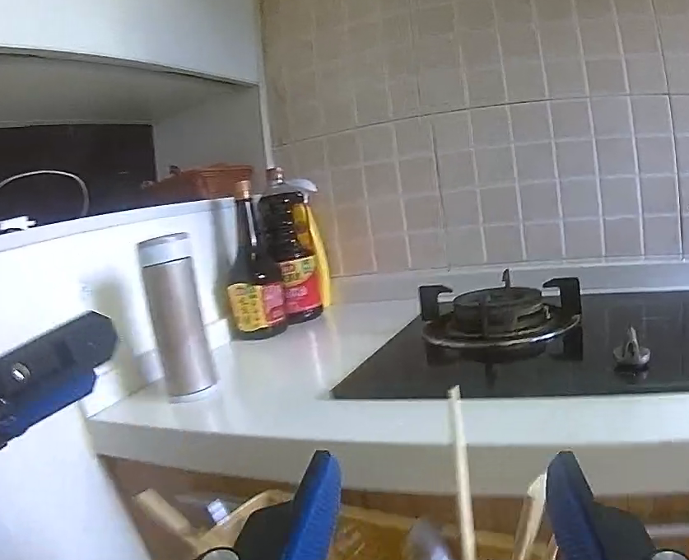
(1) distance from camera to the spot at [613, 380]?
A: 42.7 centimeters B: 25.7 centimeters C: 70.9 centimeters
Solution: A
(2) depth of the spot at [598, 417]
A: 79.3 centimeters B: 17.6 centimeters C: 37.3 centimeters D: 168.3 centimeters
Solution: C
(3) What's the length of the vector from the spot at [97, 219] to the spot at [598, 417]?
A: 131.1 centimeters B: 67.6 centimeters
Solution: B
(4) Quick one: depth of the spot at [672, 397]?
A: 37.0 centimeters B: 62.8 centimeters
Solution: A
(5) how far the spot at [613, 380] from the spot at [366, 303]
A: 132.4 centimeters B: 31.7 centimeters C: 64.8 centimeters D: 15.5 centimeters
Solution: C
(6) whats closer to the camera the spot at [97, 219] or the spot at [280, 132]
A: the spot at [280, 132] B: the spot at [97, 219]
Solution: B
